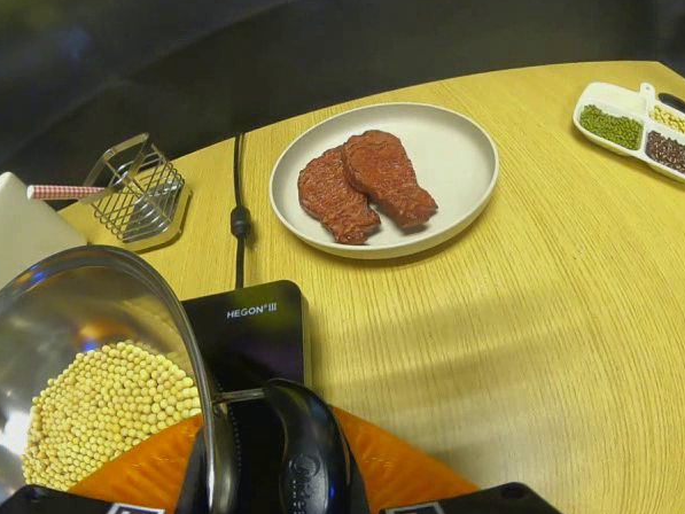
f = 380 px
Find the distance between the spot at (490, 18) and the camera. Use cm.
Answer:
37.7
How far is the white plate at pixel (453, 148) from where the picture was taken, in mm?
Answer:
337
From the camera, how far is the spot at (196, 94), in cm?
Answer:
43.6
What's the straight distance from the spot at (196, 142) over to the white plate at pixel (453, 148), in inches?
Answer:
14.7
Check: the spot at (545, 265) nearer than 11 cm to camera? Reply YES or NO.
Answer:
NO.
